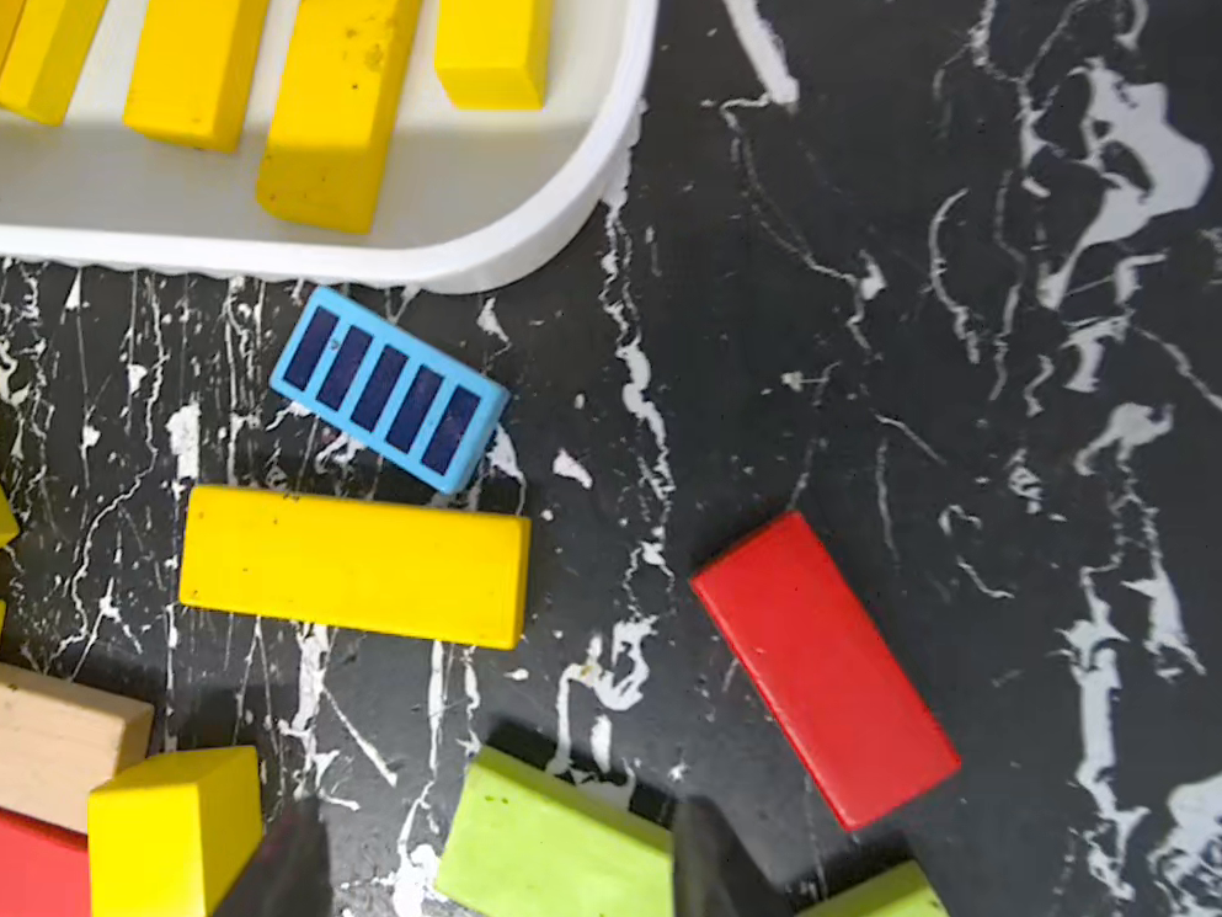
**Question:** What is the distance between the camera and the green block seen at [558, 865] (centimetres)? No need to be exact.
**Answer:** 19 centimetres

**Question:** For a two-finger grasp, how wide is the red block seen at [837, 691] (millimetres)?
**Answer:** 29 millimetres

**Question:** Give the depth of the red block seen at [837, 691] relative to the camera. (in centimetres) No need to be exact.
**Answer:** 19 centimetres

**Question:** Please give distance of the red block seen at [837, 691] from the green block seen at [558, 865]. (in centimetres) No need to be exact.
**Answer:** 7 centimetres

